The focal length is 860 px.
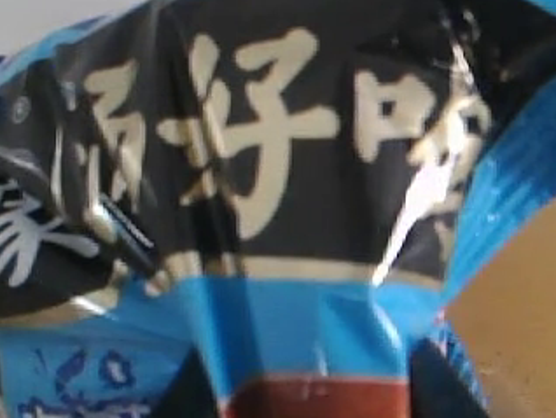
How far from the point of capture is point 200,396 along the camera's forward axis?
0.319 feet

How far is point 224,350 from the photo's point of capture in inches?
4.13

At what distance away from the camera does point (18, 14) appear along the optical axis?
25.7 centimetres

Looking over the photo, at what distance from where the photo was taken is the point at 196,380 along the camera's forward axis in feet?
0.327

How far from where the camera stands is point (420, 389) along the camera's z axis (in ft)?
0.326

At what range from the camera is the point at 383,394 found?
10.2cm
